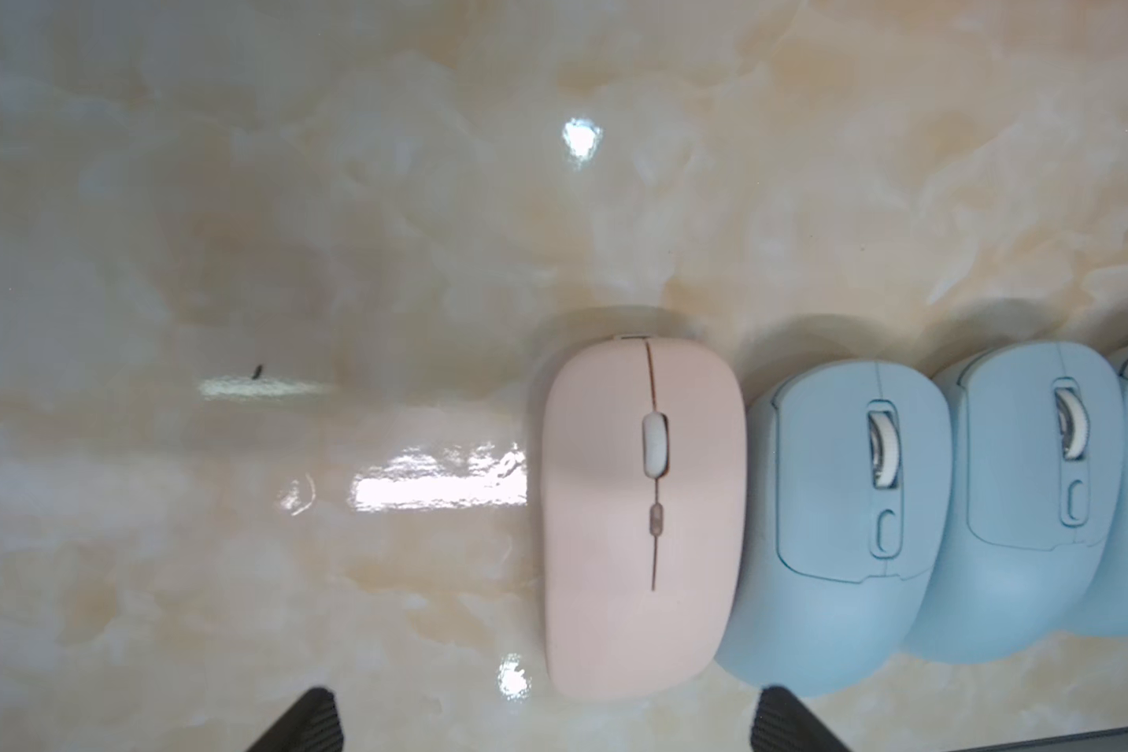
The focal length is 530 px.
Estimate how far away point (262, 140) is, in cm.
11.7
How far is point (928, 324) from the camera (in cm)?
16.4
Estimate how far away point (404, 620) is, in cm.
16.2
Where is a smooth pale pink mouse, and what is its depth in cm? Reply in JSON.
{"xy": [644, 427], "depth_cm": 13.6}
